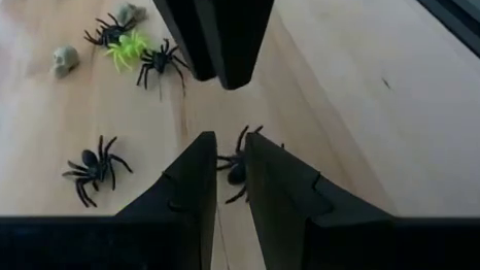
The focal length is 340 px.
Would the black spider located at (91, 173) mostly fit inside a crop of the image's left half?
yes
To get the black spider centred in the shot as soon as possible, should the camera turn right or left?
left
